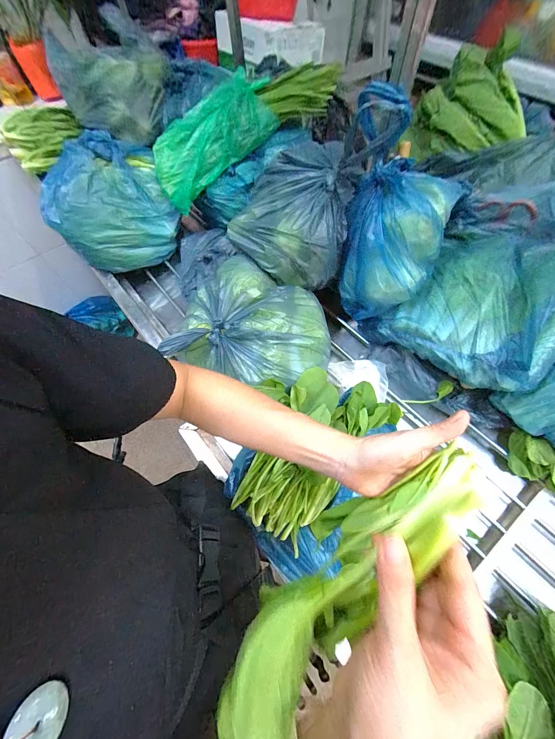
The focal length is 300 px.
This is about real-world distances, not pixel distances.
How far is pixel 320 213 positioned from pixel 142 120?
2.625 feet

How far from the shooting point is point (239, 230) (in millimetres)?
509

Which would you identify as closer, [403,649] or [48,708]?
[48,708]

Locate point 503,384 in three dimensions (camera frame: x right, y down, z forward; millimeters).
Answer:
(325, 21, 425)

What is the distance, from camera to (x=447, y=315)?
474 millimetres

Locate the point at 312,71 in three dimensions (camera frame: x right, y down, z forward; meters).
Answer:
(0.070, -0.607, 0.600)

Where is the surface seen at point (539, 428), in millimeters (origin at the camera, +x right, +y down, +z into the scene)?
(390, 88, 440)

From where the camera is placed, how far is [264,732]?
0.517 ft

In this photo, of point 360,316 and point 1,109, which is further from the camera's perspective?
point 1,109

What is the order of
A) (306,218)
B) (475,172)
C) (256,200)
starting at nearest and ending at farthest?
(306,218)
(256,200)
(475,172)

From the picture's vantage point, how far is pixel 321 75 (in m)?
0.605

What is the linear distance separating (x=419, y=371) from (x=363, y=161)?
0.351 m

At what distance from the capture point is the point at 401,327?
507 mm

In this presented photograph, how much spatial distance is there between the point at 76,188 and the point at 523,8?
7.608ft

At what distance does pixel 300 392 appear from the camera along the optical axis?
1.413ft

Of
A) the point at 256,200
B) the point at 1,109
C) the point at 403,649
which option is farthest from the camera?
the point at 1,109

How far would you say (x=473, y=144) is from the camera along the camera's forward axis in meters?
0.664

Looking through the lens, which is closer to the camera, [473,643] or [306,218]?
[473,643]

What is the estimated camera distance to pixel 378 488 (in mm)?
289

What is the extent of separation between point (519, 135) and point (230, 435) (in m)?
0.851

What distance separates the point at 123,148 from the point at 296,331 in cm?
63.0

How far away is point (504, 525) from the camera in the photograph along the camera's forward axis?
0.457 metres

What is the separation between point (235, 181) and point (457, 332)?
1.848ft
